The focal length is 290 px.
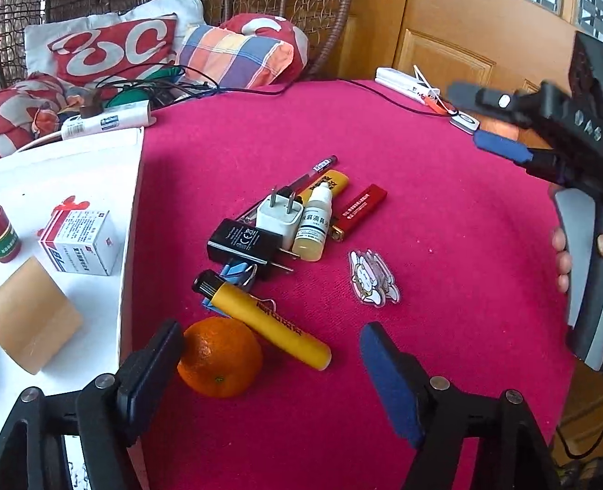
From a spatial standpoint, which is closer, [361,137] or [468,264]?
[468,264]

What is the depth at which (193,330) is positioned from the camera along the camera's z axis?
113 millimetres

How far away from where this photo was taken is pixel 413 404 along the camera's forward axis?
64 millimetres

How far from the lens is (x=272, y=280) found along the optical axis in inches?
7.18

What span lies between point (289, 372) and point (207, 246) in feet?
0.30

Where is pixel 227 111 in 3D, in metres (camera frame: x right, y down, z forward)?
(-0.099, -0.188, 0.359)

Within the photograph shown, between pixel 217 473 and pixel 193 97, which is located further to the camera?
pixel 193 97

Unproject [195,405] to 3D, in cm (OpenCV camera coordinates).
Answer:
(-5.2, 8.1, 12.1)

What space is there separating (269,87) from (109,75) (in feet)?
1.50

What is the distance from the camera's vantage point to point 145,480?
84 millimetres

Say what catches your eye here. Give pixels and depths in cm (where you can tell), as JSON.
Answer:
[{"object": "yellow marker", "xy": [263, 320], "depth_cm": 13.4}, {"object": "power strip", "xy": [108, 121], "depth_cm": 27.0}, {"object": "box", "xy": [80, 241], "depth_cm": 13.4}, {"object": "cartoon sticker", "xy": [374, 279], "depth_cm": 16.8}, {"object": "orange", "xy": [220, 357], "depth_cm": 10.7}, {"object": "white tray", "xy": [131, 193]}]

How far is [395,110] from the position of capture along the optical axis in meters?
0.47

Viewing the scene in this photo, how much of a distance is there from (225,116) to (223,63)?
0.762 ft

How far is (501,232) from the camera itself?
0.888 feet

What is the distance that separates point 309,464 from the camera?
0.11 meters

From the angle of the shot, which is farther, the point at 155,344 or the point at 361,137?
the point at 361,137

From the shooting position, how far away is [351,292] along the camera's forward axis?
18.6 cm

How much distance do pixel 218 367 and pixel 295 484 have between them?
0.240 ft
